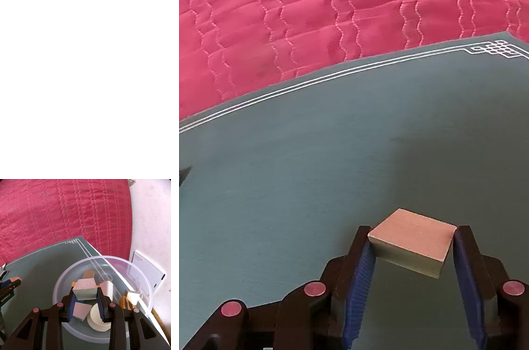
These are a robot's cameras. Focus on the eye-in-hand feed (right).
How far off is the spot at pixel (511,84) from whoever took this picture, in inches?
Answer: I'd estimate 11.0 inches.
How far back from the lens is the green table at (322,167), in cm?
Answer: Maybe 24.5 centimeters.
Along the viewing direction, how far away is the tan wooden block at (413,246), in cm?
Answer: Estimated at 10.2 centimeters.
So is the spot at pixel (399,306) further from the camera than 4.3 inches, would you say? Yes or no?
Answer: yes
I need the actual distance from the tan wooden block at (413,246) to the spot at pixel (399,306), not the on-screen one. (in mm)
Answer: Straight line: 63 millimeters.
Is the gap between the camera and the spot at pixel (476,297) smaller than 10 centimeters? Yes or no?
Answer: yes
